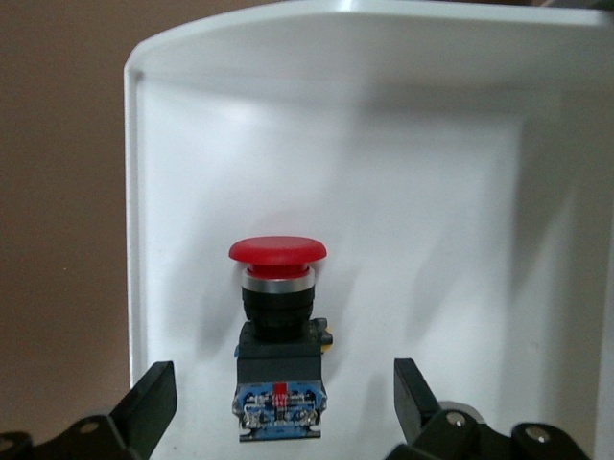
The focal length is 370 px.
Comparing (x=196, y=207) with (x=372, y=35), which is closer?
(x=372, y=35)

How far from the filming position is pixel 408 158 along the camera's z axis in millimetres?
164

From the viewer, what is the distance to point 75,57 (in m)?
0.288

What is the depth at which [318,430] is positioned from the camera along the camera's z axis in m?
0.146

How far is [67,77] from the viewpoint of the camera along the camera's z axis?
289mm

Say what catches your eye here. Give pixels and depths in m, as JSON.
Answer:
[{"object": "button", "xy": [275, 315], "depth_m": 0.142}]

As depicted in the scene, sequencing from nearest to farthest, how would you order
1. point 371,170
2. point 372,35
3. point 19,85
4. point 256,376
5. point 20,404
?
point 372,35 < point 256,376 < point 371,170 < point 19,85 < point 20,404

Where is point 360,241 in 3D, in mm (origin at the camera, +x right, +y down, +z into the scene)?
(23, 4, 167)

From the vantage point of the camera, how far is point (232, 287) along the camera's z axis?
0.163 metres

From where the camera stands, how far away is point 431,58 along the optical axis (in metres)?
0.135

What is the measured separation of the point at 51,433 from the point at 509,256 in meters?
0.383

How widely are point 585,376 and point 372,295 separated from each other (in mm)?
109

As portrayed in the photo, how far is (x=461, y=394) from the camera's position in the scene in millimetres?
182

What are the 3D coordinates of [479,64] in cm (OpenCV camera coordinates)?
(6.4, -6.3, 14.0)

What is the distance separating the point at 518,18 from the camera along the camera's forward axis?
0.110m

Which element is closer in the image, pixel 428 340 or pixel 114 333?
pixel 428 340

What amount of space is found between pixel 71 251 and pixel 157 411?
0.228 metres
